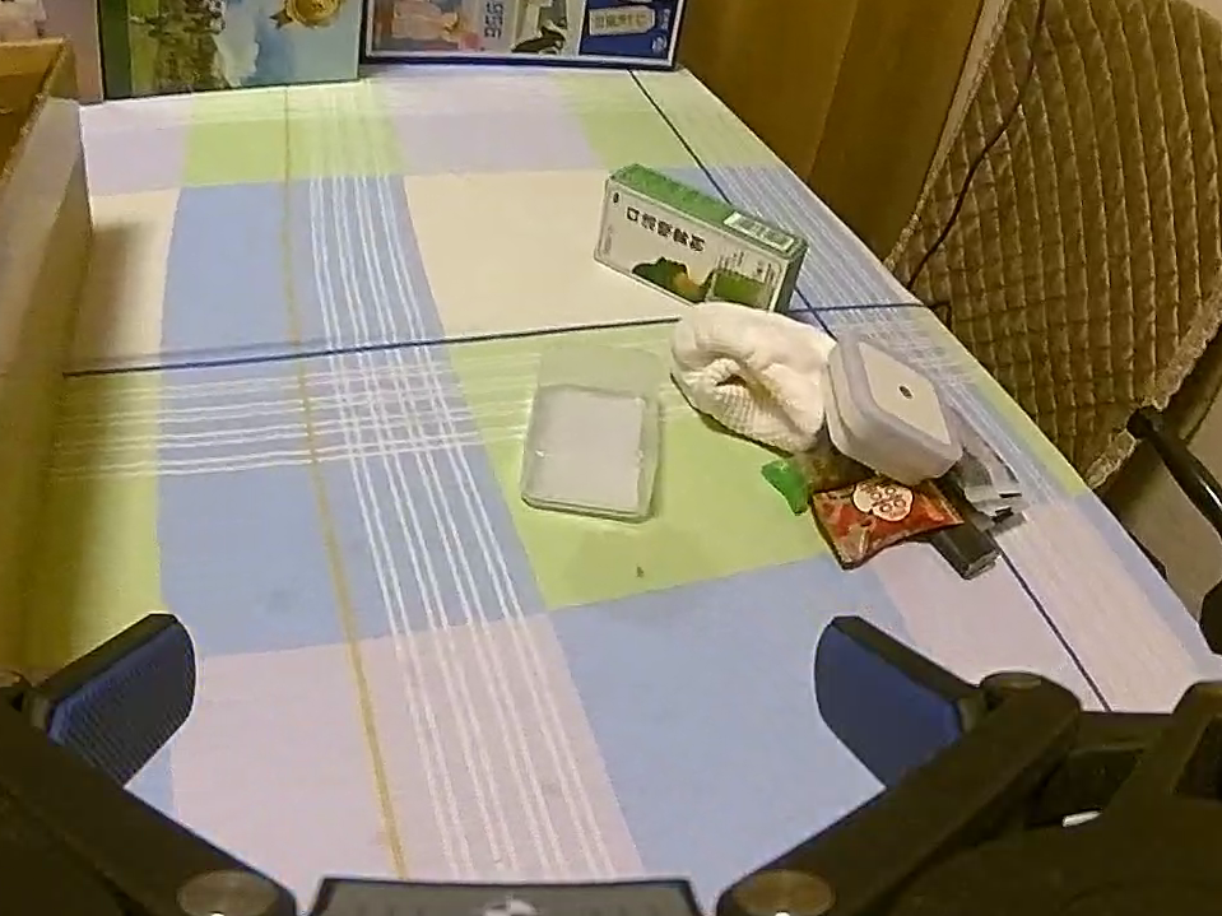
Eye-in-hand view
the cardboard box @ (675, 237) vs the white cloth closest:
white cloth
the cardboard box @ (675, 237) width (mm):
61
